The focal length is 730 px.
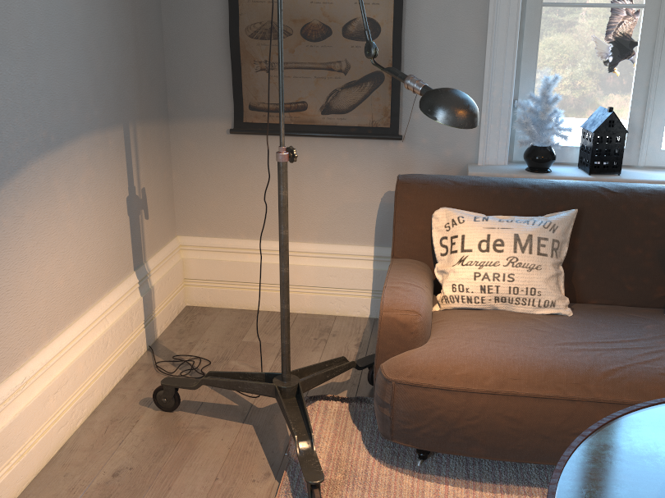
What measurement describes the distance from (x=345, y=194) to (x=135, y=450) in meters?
1.50

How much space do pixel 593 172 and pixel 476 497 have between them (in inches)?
59.4

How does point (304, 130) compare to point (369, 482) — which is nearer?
point (369, 482)

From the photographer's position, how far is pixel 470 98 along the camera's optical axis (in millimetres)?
1752

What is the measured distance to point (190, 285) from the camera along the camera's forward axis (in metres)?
3.64

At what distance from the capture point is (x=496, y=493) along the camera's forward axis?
2256mm

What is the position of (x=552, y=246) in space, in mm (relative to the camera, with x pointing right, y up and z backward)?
(774, 9, -2532)

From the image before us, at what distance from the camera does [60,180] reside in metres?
2.49

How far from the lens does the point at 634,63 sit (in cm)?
307

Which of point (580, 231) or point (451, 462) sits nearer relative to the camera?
point (451, 462)

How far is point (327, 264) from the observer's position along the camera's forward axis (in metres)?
3.50

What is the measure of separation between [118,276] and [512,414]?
1.68 metres

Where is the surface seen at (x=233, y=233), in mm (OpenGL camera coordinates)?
(-480, 76, -3555)

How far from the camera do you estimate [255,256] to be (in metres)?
3.55

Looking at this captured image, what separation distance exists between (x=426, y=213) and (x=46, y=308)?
1.37 metres

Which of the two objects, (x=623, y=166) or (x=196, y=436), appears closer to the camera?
(x=196, y=436)

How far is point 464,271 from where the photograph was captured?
2.54 m

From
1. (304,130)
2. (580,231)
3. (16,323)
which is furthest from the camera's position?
(304,130)

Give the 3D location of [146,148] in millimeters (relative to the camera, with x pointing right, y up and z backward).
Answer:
(-806, 438, -3189)

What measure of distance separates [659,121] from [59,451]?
107 inches

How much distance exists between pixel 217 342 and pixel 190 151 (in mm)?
910

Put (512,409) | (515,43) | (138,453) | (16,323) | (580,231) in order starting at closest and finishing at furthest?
(512,409) → (16,323) → (138,453) → (580,231) → (515,43)

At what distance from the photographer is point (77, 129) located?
259 centimetres
